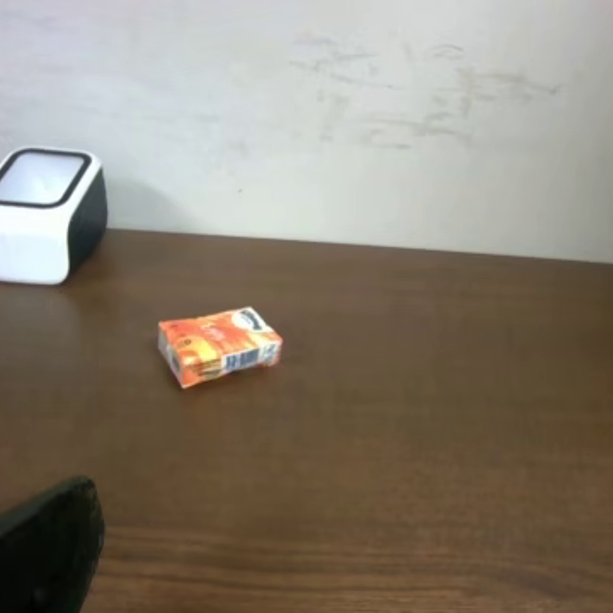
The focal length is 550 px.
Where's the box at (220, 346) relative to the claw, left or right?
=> Left.
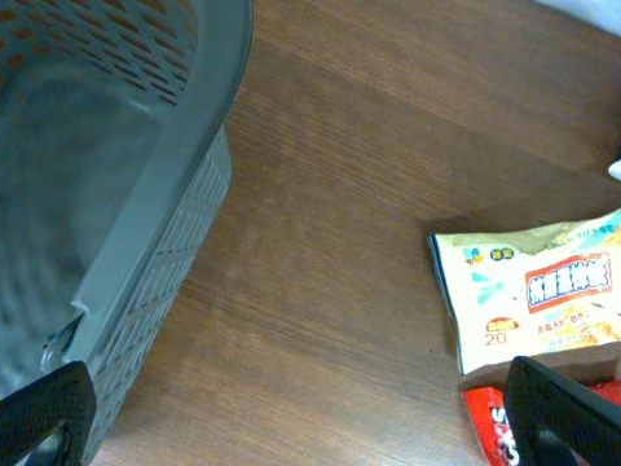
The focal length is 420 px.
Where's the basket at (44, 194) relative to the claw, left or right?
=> Left.
